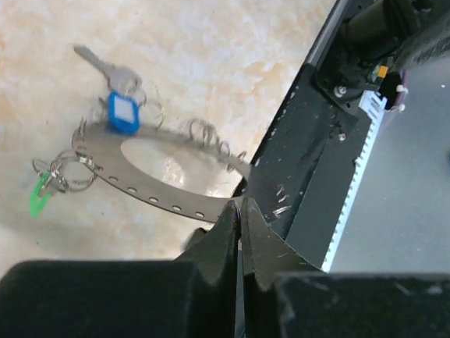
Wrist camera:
If you had to point to where the silver key located at (x=125, y=80) isn't, would you point left or right of centre?

right

Would the silver key located at (x=125, y=80) appear on the right or left if this photo were shown unmirrored?

left

